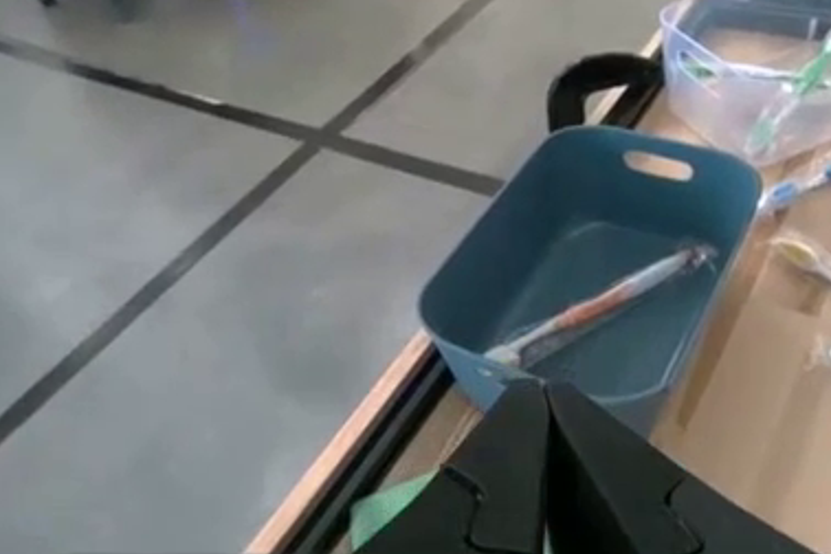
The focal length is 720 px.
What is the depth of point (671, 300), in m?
0.461
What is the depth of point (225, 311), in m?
1.736
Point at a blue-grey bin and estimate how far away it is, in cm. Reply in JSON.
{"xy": [596, 278], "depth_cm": 48.4}
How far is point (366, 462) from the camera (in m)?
0.399
